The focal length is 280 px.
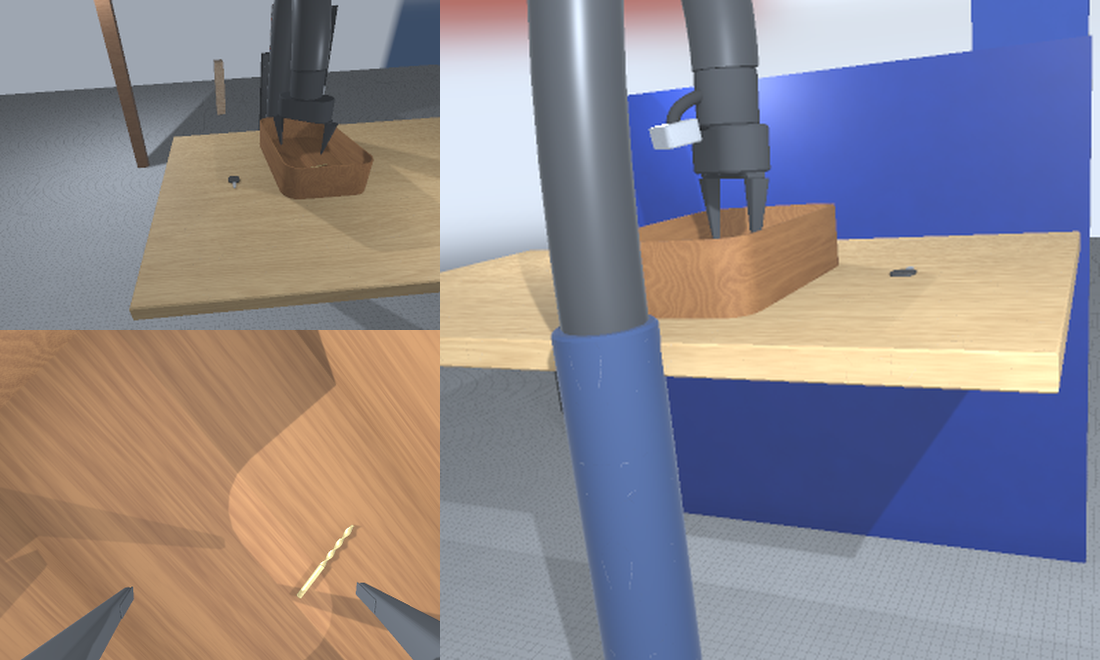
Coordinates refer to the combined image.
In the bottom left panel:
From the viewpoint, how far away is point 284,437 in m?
0.152

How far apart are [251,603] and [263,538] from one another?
1.61 inches

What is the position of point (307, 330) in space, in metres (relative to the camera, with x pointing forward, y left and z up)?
(0.137, -0.043, 0.080)

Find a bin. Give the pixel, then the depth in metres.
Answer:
[217,492], 0.156 metres

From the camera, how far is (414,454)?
0.132 metres

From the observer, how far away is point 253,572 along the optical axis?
161 mm

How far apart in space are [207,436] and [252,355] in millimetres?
48

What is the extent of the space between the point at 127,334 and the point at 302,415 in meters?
0.100

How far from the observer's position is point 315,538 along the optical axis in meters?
0.158

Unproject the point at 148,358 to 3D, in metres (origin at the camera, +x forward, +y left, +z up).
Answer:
(0.148, 0.037, 0.071)

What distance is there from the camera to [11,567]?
0.428 feet

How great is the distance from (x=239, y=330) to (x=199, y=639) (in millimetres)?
175

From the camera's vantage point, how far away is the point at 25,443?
154 millimetres

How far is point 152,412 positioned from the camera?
15.1cm

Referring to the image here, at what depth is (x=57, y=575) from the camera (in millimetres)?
149
